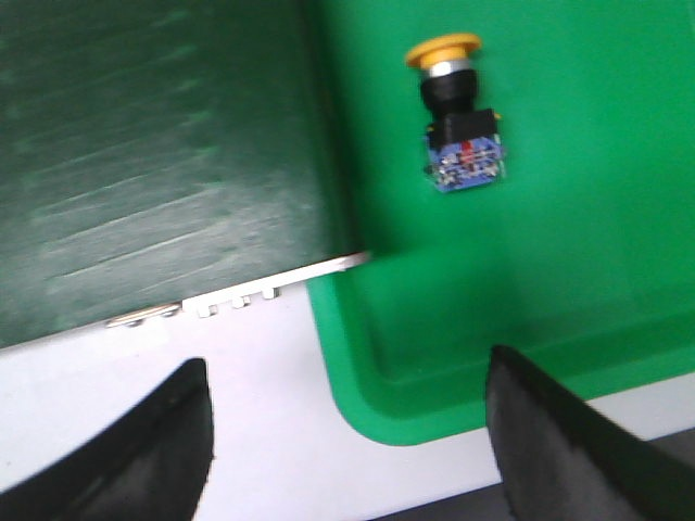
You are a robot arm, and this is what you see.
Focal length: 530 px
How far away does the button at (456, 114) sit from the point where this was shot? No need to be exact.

28cm

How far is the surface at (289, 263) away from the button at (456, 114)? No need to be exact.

12cm

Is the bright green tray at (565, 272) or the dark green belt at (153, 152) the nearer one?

the dark green belt

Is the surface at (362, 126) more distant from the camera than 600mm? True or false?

false

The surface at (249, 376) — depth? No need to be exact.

29cm

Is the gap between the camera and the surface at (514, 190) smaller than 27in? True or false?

true

